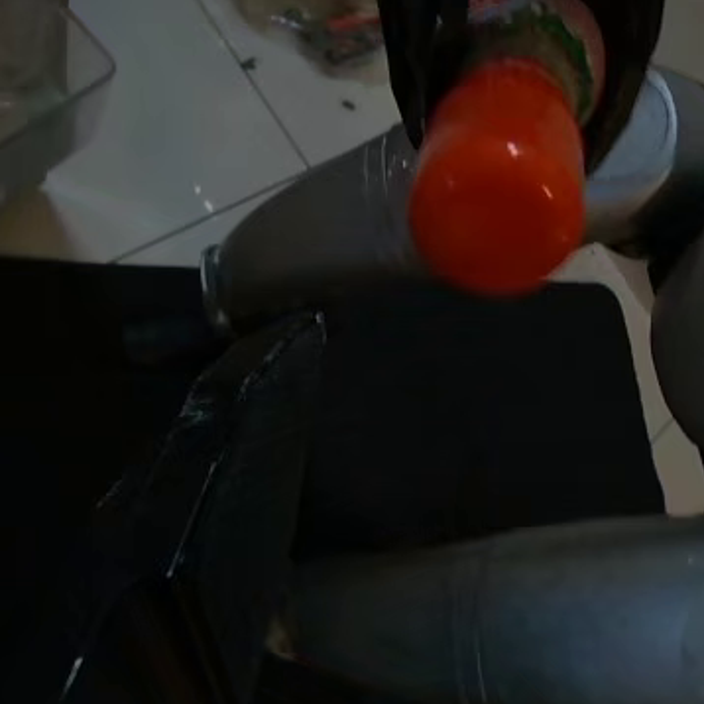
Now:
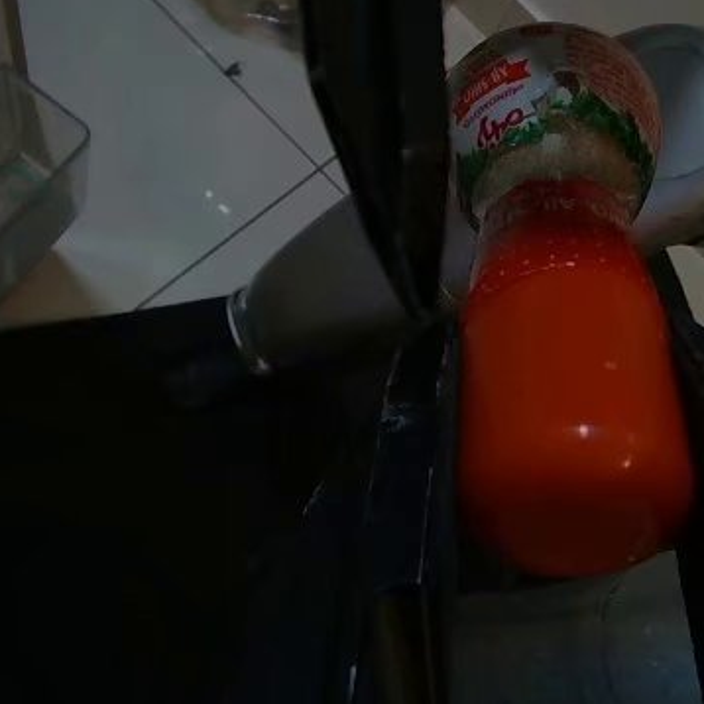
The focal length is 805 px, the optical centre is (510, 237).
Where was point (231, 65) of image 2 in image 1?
[247, 59]
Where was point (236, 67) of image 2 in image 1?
[252, 62]
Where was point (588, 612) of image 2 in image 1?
[468, 555]
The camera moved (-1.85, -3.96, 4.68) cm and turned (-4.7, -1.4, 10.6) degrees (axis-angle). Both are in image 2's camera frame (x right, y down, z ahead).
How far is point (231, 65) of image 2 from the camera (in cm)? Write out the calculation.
Same point in image 1: (247, 59)
Lens distortion: small
Corrected for the turn = (247, 59) rotated by (4.7, 1.4, -10.6) degrees = (229, 41)
Shift in y = 41 - 65 = -24 px
Pixels from centre = 41 - 237 = -196 px
Depth = (focal length × move down - pixels from centre × move ahead) / shift = (805 × (-3.96) - (-196) × 4.68) / (-24) = (-3187.8 - (-917.28)) / (-24) = -2270.52 / (-24) = 94.6 cm
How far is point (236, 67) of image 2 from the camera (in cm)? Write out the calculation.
Same point in image 1: (252, 62)
Lens distortion: small
Corrected for the turn = (252, 62) rotated by (4.7, 1.4, -10.6) degrees = (235, 43)
Shift in y = 43 - 67 = -24 px
Pixels from centre = 43 - 237 = -194 px
Depth = (focal length × move down - pixels from centre × move ahead) / shift = (805 × (-3.96) - (-194) × 4.68) / (-24) = (-3187.8 - (-907.92)) / (-24) = -2279.88 / (-24) = 95.0 cm
